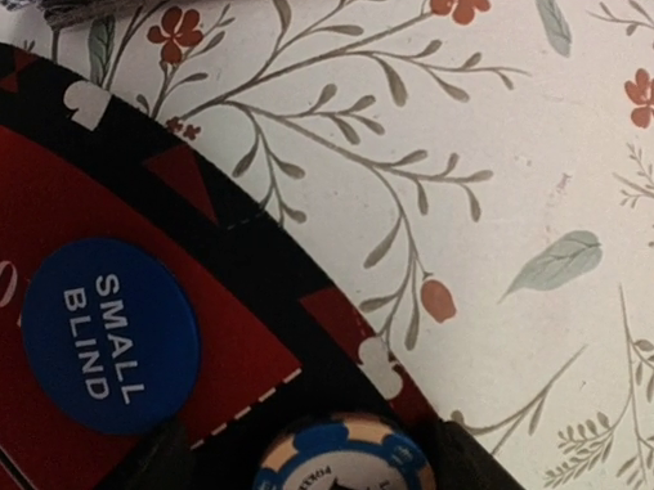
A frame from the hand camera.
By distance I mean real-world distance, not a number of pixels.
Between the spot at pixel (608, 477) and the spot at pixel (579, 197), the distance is 3.3 inches.
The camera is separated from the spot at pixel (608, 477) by 4.0 inches.
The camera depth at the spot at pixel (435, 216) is 3.9 inches.
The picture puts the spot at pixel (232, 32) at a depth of 3.8 inches.
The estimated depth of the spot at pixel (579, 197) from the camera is 3.9 inches.
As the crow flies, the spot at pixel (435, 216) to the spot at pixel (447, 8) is 2.1 inches.
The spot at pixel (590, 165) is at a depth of 3.9 inches.
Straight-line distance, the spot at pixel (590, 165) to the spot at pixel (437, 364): 2.5 inches.
